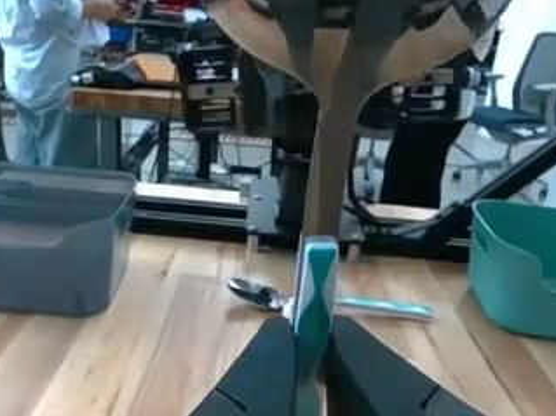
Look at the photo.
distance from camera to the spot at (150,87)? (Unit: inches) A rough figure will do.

65 in, roughly.

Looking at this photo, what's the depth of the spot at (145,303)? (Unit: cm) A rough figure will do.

That's 47 cm.

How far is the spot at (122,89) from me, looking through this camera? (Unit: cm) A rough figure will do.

164 cm from the camera.

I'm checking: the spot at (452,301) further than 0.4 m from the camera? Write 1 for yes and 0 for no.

1

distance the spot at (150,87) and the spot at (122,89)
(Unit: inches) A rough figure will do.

I get 3 in.

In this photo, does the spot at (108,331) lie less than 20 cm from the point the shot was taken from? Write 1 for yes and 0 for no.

0

